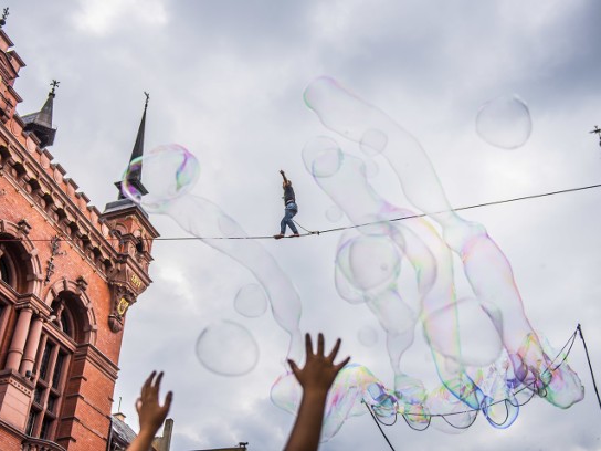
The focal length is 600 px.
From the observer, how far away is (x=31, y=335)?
17.7 meters

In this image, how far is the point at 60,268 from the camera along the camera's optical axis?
19.5 m

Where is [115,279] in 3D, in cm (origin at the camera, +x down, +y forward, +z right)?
(197, 2203, -681)

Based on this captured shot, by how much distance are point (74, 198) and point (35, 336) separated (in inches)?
212

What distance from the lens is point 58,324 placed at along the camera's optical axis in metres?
19.5

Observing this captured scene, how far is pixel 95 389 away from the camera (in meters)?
19.8

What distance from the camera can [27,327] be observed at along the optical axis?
17468mm

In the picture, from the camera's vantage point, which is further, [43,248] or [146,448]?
[43,248]

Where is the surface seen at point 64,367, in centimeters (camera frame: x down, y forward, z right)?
(457, 1930, -760)

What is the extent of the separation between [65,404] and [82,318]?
114 inches

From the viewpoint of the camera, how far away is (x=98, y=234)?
21.6 m

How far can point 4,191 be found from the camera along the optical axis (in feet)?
58.5

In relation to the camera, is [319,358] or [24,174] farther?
[24,174]

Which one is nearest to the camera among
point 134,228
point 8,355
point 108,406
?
point 8,355

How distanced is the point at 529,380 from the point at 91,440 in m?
13.4

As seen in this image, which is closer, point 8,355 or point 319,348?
point 319,348

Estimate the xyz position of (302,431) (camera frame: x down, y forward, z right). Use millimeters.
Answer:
(1025, 2980, 8)

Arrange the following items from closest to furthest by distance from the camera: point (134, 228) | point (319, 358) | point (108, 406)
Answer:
point (319, 358) < point (108, 406) < point (134, 228)

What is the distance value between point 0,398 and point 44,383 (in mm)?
2253

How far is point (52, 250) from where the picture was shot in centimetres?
1928

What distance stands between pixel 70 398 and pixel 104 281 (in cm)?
450

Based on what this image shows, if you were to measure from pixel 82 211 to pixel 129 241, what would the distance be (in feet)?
8.48

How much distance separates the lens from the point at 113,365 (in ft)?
68.3
